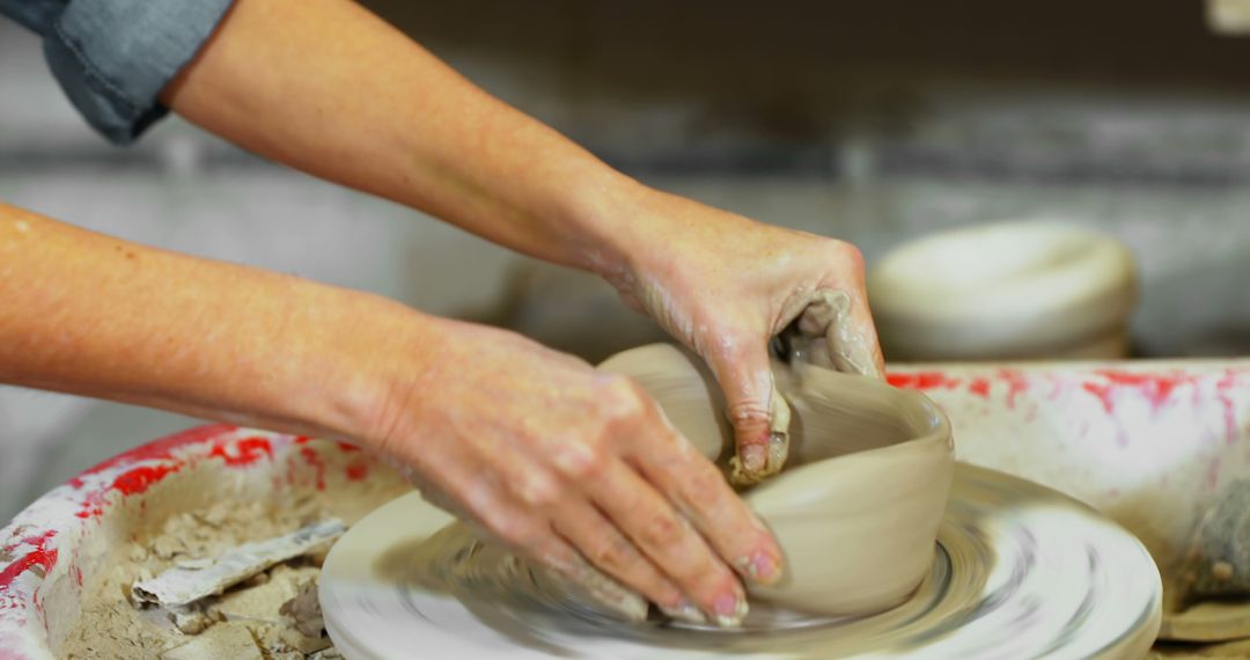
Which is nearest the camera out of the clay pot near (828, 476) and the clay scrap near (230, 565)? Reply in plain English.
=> The closer one is the clay pot.
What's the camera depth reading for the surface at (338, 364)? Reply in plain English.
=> It's about 71.0cm away.
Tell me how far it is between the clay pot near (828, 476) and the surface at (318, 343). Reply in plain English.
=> About 18.1cm, straight-line.
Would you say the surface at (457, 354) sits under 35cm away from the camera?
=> no
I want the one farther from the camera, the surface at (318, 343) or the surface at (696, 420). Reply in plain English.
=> The surface at (696, 420) sits farther back.
